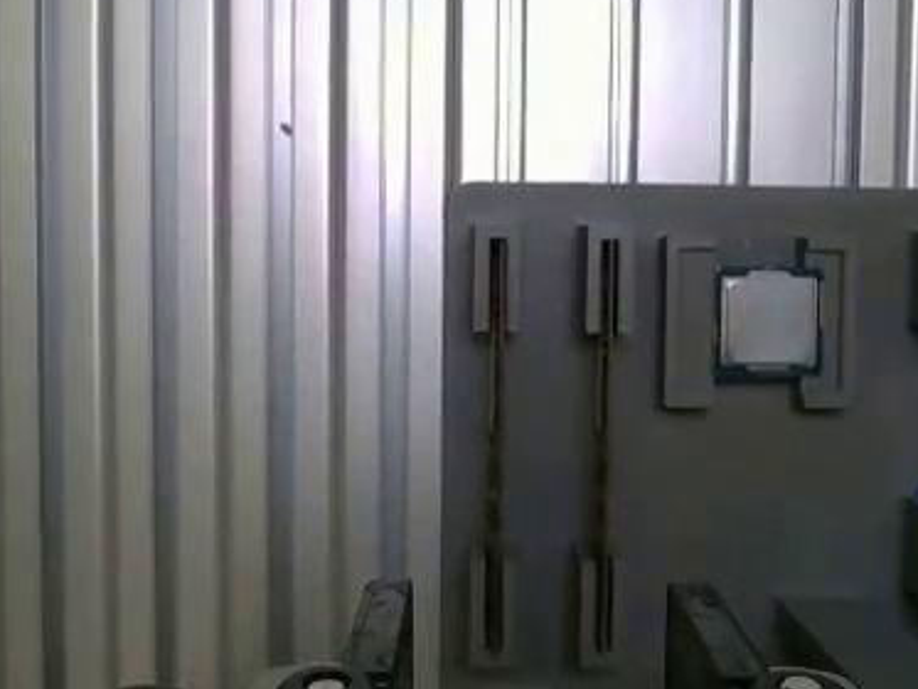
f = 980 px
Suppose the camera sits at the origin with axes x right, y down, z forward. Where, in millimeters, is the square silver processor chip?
(99, 0, 323)

